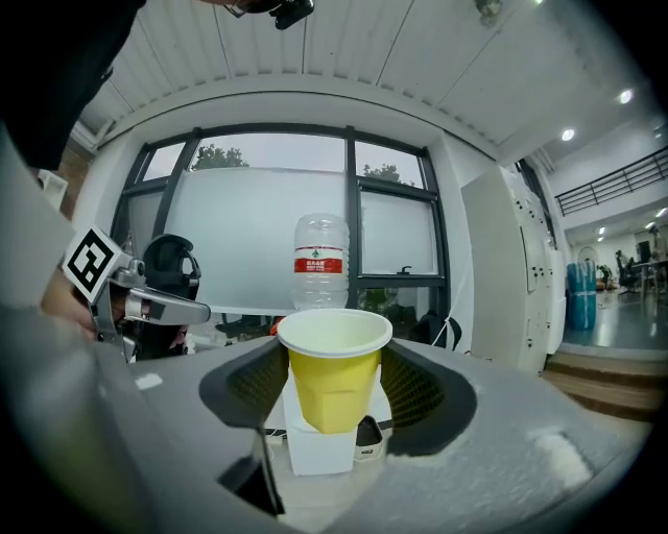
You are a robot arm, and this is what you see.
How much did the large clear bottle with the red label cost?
Can't tell from the photo
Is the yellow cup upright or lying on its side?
Upright
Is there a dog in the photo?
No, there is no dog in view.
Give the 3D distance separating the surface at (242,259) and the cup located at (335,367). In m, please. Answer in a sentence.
A string stretched from the surface at (242,259) to the cup located at (335,367) would measure 1.202 metres.
